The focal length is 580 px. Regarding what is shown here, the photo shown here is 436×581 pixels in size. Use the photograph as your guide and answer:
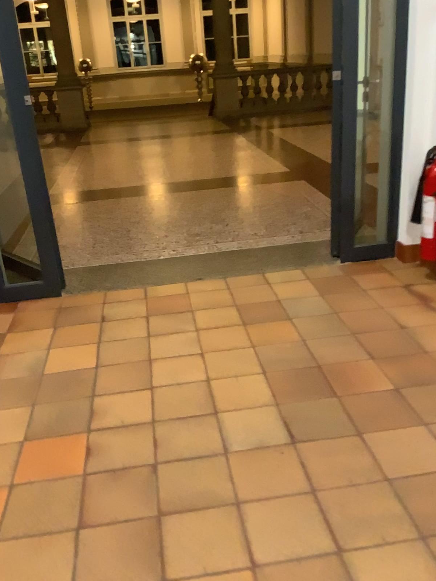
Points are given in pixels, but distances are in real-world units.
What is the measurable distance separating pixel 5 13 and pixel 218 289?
1894 mm

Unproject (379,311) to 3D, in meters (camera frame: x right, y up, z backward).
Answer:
(0.85, -0.11, -3.05)

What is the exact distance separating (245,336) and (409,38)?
194 cm

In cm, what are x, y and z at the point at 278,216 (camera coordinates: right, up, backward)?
(50, 62, -477)

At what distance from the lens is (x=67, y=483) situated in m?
2.02

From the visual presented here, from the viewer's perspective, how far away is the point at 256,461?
2050 mm

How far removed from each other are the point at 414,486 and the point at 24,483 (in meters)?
1.32

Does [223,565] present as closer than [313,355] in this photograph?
Yes

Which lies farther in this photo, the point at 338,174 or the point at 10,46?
the point at 338,174

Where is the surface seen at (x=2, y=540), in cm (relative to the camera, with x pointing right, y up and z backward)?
(-66, -76, -179)

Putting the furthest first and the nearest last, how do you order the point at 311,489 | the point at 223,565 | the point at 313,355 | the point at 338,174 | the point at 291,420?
1. the point at 338,174
2. the point at 313,355
3. the point at 291,420
4. the point at 311,489
5. the point at 223,565

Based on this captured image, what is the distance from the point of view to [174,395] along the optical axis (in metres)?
2.47

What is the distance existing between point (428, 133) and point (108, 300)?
2093 mm

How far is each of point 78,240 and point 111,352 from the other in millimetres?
1902

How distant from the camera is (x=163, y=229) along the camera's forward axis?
465 cm

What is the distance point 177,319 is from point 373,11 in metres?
2.55

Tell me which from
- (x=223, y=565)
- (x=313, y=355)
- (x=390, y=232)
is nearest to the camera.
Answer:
(x=223, y=565)

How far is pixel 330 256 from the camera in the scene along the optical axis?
3.81 m

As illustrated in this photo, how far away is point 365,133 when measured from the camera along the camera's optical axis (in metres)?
3.86

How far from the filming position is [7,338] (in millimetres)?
3049

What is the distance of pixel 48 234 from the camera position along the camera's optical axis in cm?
334

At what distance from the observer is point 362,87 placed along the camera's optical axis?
4.08 metres

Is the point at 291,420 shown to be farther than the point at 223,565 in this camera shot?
Yes
